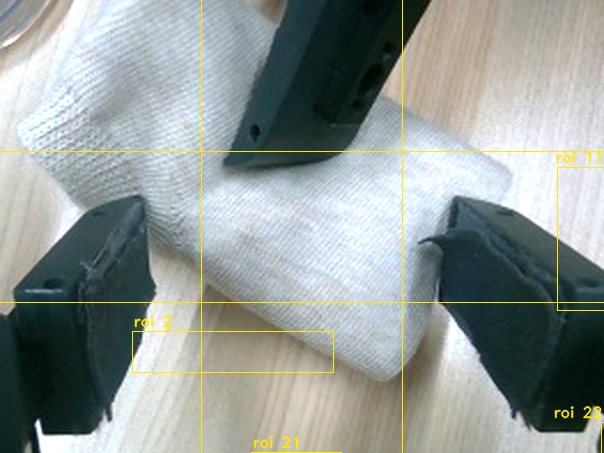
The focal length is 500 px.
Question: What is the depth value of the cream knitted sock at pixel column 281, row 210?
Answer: 8.9 cm

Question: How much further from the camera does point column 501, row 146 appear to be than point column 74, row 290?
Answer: 6.3 cm

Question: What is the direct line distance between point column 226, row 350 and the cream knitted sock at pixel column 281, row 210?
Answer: 4.4 cm

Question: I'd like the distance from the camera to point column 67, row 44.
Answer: 13.5 cm

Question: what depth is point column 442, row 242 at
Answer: 8.9 cm

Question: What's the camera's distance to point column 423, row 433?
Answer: 11.2 cm

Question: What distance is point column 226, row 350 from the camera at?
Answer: 11.6 cm

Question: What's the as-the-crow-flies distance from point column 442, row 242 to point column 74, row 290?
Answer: 6.0 cm

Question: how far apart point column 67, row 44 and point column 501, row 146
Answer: 11.8 cm

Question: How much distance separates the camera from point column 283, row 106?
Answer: 8.9 cm

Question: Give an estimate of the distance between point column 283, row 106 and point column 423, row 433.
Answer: 7.7 cm

